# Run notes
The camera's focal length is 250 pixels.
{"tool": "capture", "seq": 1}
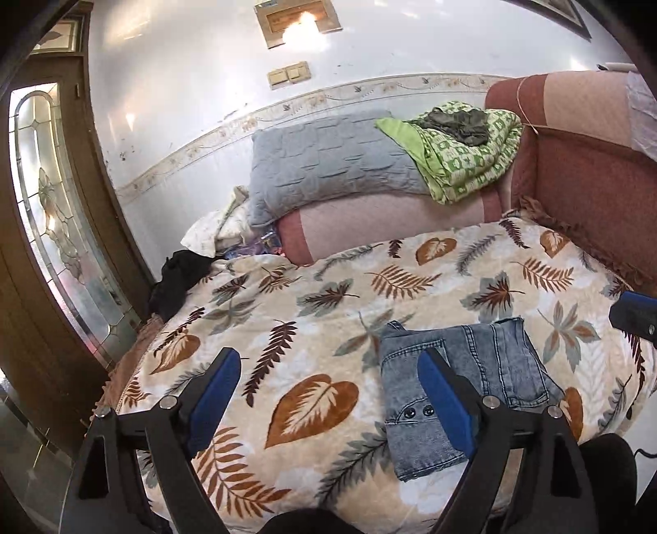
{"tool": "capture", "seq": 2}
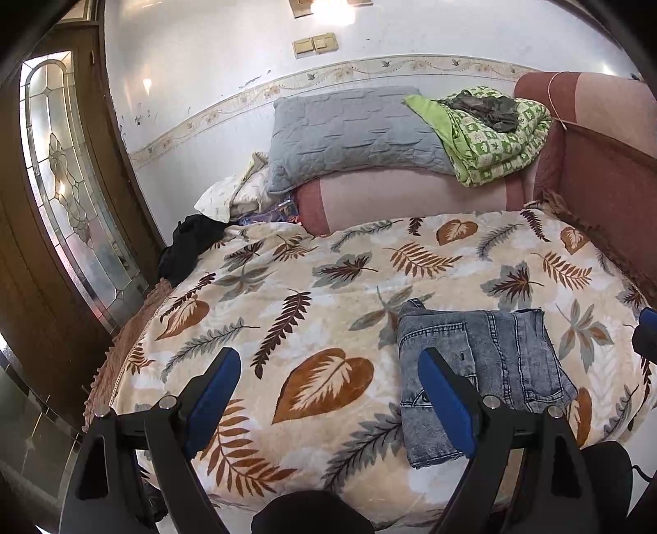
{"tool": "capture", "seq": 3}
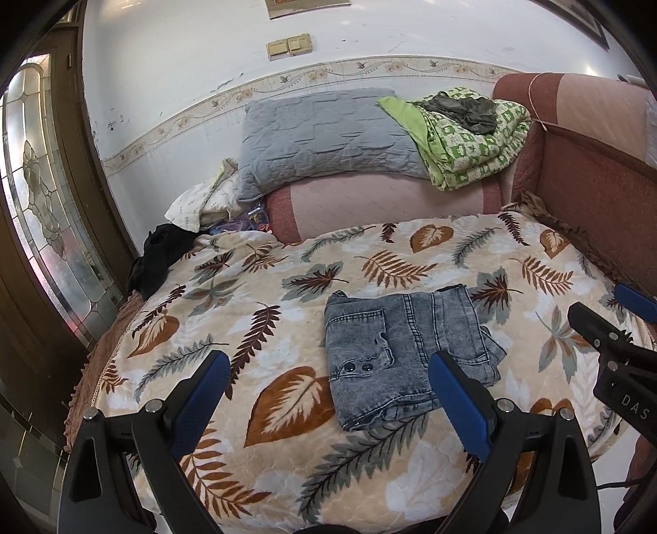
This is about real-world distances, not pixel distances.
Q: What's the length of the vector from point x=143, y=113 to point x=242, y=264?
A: 982 millimeters
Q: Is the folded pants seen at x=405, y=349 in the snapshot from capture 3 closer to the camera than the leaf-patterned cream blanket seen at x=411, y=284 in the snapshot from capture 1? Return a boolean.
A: True
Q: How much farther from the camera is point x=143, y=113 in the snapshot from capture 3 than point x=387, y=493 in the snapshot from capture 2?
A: 528 millimeters
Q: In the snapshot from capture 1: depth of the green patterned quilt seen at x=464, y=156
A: 586 millimeters
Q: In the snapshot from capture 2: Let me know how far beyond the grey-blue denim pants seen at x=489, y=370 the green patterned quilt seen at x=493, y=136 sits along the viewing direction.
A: 268 millimeters
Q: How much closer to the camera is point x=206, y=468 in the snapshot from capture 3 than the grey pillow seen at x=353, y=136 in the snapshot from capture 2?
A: 420 millimeters
